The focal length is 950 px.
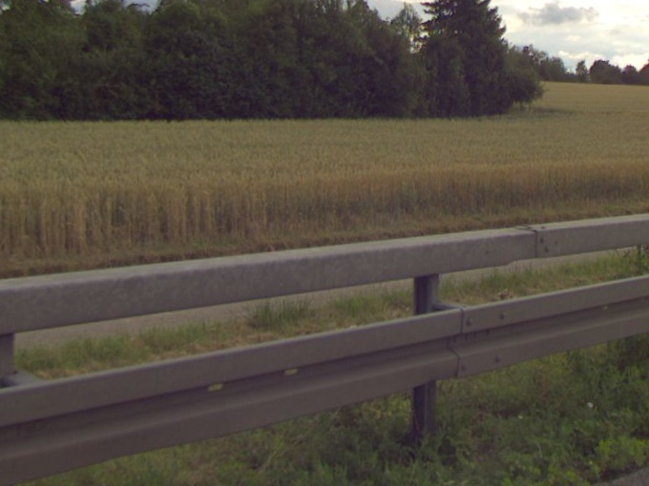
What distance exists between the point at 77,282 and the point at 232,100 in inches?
1125

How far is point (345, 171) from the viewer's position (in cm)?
1707

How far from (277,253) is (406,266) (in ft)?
6.50

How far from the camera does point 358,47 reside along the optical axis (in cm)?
4375

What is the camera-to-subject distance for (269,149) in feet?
73.3

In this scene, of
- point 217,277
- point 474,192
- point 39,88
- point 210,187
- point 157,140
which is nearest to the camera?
point 217,277

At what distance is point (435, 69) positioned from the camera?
162 feet

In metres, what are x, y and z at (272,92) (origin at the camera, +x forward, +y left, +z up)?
(41.53, 2.27, 6.40)

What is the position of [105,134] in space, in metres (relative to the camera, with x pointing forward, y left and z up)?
(24.69, 5.65, 2.72)

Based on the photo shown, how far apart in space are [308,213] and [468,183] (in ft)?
13.1

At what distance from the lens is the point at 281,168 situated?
1764 cm

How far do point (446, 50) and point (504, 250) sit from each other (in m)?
36.3

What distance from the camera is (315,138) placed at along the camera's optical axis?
2570 centimetres

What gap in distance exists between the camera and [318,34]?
44359 millimetres

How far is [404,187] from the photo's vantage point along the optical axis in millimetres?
17837

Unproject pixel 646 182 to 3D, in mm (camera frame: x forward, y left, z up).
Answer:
(21958, -7582, 1362)

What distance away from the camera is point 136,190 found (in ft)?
48.2

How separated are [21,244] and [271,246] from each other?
3575 mm

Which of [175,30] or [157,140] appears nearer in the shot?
[157,140]

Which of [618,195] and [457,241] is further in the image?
[618,195]

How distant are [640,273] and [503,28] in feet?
139

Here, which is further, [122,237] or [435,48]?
[435,48]

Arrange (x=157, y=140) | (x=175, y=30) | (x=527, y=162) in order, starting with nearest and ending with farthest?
(x=527, y=162) → (x=157, y=140) → (x=175, y=30)
